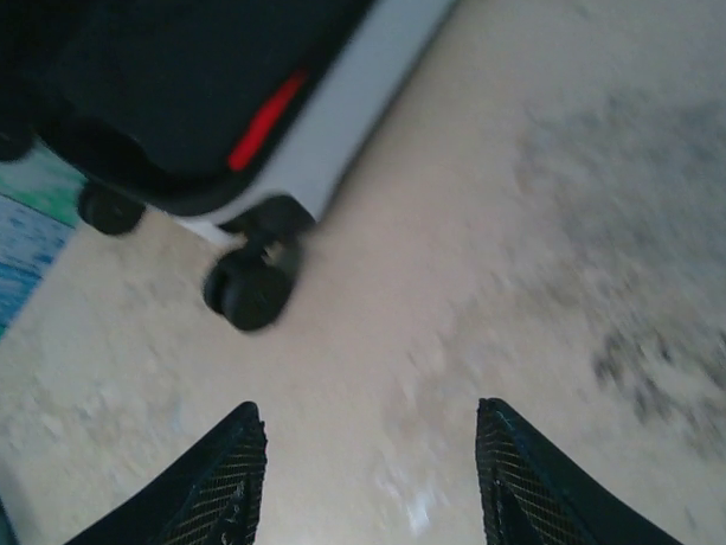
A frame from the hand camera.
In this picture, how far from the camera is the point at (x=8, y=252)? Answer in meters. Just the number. 0.598
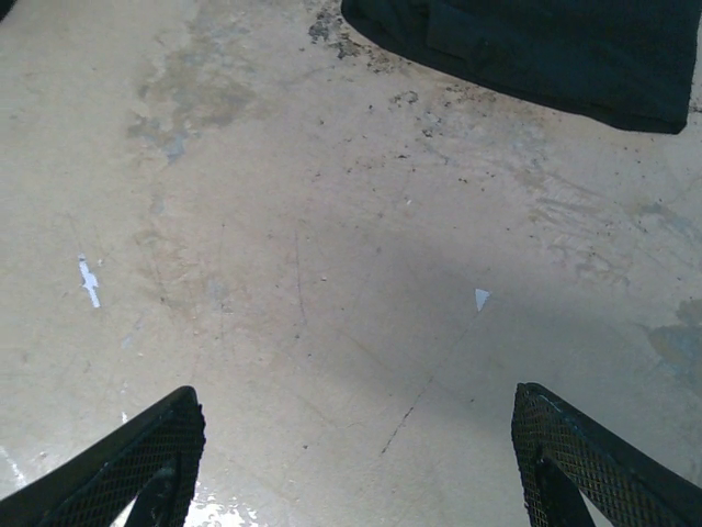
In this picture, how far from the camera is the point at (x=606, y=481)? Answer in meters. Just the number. 0.061
